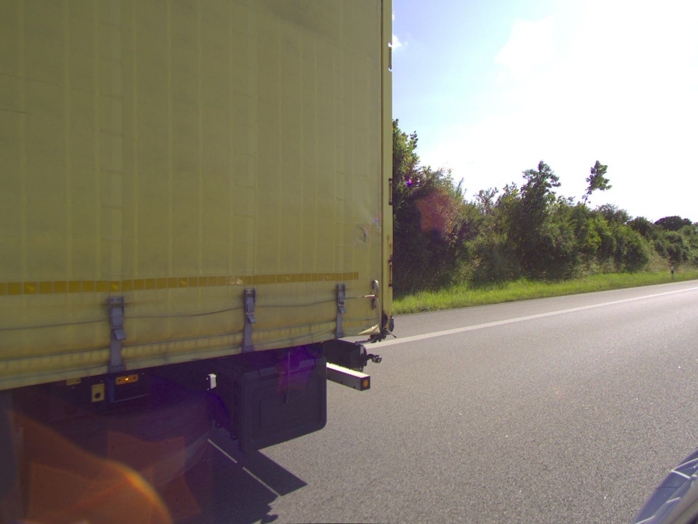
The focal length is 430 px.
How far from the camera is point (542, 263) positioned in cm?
2638

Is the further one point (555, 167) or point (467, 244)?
point (555, 167)

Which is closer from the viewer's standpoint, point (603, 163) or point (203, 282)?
point (203, 282)

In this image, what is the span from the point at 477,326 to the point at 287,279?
8.19 meters

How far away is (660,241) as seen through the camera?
46.6 meters

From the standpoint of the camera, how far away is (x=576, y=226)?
1106 inches

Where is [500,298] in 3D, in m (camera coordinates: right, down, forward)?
(5.45, 1.26, 15.81)

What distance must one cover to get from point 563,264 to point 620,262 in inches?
410

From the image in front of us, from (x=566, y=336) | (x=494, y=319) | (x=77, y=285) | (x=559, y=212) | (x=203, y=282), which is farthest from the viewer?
(x=559, y=212)

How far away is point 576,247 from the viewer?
29.2 m

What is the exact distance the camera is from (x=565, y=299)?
15967 mm

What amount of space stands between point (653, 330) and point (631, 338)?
4.83ft

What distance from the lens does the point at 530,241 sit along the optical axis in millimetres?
25280

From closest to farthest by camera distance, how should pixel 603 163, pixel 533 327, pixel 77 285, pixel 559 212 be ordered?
pixel 77 285, pixel 533 327, pixel 559 212, pixel 603 163

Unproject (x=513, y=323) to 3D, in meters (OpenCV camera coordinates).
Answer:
(3.74, 1.35, 9.99)

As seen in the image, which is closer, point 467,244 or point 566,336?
point 566,336

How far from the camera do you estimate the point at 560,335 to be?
8.52m

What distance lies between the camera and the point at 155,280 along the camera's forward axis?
2.06 meters

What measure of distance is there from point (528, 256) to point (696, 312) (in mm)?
13542

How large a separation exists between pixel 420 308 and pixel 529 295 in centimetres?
676

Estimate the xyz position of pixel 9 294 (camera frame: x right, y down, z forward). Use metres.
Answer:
(-1.39, 0.13, 1.73)

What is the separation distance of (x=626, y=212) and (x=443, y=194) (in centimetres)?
3741

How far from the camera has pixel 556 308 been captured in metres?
13.2
